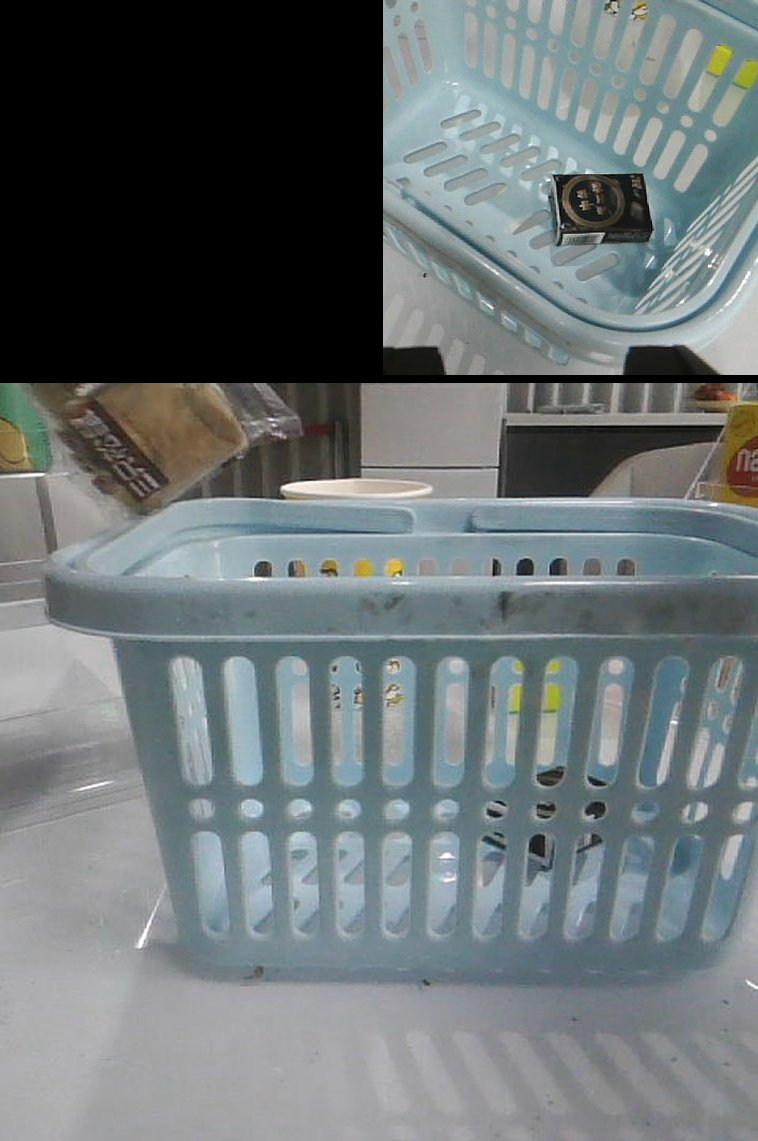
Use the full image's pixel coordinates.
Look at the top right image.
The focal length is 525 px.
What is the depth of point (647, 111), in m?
0.380
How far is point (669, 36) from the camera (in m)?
0.328
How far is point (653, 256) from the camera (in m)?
0.413
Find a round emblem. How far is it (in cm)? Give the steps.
Pixel: (602, 208)
Endpoints: (562, 201), (623, 201)
Size in the image = 623 - 562 = 61 px
Physical size ≈ 4.7 cm
Depth = focal length · physical size / size in the image = 525 · 4.7 / 61 = 40.5 cm
